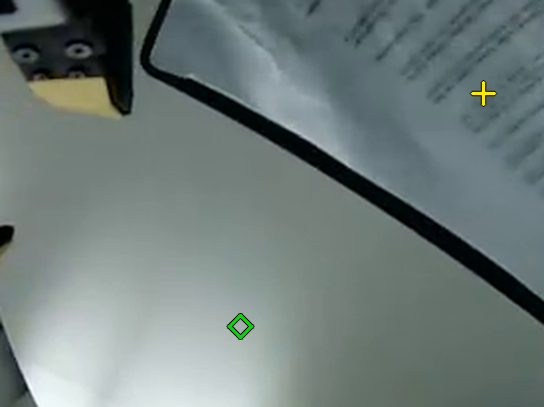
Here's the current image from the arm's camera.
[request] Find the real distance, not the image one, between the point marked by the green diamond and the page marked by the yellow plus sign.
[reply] approximately 24.5 cm
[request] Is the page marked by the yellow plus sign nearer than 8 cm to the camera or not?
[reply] nope
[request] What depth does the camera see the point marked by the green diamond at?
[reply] approximately 31.4 cm
